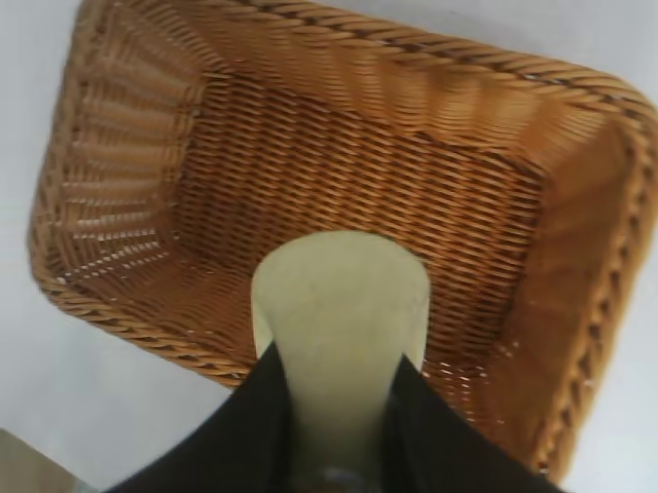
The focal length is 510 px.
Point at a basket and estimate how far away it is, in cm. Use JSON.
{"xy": [227, 128], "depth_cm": 33.2}
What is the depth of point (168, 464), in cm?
6.7
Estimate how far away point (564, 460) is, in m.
0.214
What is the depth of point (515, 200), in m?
0.292
